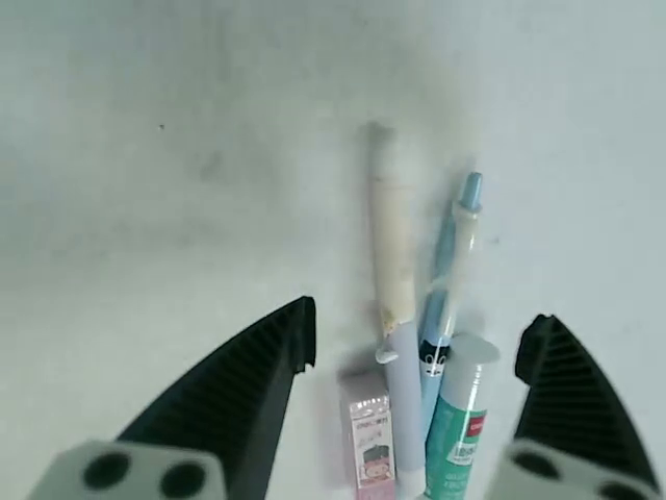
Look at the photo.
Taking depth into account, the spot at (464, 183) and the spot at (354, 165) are 47mm apart.
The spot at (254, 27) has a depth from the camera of 147mm.
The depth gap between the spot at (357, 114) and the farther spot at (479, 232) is 31mm.
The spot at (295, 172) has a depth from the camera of 165mm.
